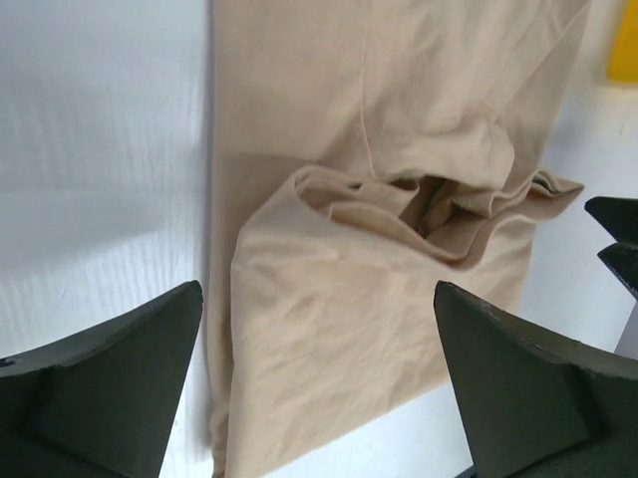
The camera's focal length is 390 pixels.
Operator: What's the along-axis gap between the gripper tips and the tan cloth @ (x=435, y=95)?
Robot: Around 4.8 in
Operator: Looking at the image, how far left or right of the fingertips is the tan cloth?
Robot: Right: 2.6 in
